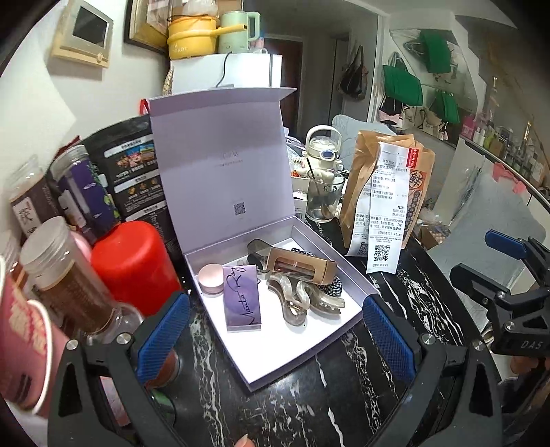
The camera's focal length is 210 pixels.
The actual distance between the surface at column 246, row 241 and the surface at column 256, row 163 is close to 13.9 centimetres.
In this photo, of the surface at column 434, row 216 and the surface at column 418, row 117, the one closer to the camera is the surface at column 434, row 216.
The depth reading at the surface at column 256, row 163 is 33.8 centimetres.
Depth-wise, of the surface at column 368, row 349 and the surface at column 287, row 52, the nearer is the surface at column 368, row 349.
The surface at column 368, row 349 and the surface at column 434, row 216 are 159.2 centimetres apart.
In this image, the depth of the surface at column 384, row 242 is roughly 36.3 centimetres.
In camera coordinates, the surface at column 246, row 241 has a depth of 37.5 centimetres.
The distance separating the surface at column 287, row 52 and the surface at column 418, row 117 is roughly 250.0 centimetres.
